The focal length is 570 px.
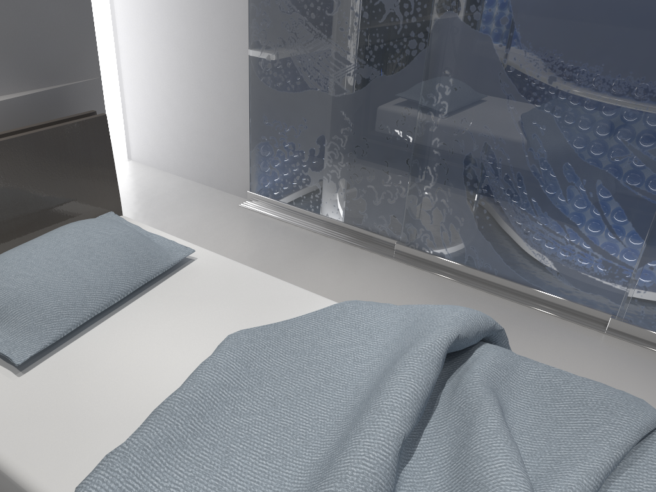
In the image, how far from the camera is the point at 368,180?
2.97 m

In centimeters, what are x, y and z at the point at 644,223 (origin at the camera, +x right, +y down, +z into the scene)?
(128, -9, 231)

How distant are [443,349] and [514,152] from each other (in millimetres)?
1355

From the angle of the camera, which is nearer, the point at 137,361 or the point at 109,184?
the point at 137,361

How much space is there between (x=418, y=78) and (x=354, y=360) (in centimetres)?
155

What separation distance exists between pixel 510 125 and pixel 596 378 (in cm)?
110

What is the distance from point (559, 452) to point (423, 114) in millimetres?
1737

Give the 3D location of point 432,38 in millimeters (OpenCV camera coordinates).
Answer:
(455, -908, 2480)

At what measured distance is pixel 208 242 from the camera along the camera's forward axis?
119 inches

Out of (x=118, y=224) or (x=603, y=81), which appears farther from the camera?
(x=603, y=81)

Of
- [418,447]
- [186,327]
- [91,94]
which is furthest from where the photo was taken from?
[91,94]

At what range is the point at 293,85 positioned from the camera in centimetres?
299

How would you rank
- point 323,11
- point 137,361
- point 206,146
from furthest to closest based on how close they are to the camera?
point 206,146 > point 323,11 > point 137,361

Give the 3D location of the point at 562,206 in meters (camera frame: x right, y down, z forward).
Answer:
(1.01, -0.17, 2.46)

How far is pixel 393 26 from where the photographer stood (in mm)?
2580

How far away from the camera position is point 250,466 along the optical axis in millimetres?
1239

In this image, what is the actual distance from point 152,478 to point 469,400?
74cm

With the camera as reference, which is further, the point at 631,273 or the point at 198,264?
the point at 631,273

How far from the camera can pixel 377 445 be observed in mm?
1156

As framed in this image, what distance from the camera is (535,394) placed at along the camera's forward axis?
1479 millimetres

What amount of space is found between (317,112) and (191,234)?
943 millimetres

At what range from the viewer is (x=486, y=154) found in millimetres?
2551

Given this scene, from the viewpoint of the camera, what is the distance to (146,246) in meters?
1.91
